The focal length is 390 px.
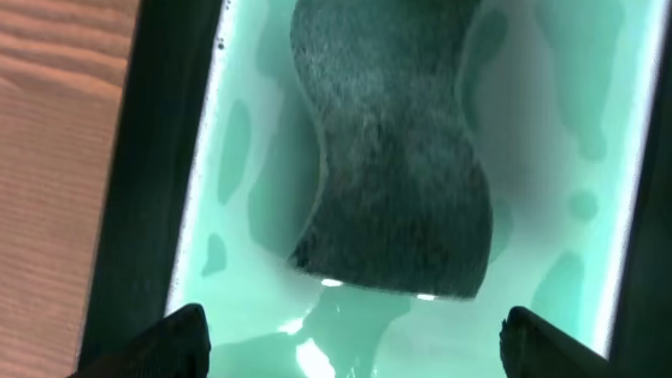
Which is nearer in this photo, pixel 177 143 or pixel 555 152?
pixel 555 152

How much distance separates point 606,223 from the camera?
0.144 m

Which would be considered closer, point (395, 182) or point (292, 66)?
point (395, 182)

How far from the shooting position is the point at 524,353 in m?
0.082

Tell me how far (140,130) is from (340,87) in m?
0.094

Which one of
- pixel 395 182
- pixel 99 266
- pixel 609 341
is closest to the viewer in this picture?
pixel 395 182

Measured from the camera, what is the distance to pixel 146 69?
0.558ft

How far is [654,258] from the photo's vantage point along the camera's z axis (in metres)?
0.142

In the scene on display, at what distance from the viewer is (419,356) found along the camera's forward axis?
0.153 meters

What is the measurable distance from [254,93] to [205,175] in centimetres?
3.9

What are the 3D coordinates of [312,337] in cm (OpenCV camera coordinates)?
(-0.9, 6.0, 15.8)

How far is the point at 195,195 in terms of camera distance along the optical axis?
0.541ft

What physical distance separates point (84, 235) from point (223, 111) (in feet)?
0.269

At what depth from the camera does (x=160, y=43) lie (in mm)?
169

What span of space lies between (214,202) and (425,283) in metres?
0.092

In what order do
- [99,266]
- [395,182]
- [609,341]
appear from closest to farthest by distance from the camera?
[395,182] < [609,341] < [99,266]

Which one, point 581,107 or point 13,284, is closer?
point 581,107

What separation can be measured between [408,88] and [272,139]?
6.2 centimetres

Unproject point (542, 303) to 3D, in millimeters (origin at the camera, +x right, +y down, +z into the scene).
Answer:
(80, 45, 147)

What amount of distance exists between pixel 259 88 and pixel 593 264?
0.149 m

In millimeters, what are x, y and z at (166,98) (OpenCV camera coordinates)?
(-71, -38, 168)

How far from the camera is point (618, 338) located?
0.143m

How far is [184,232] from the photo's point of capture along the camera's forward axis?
0.166 metres
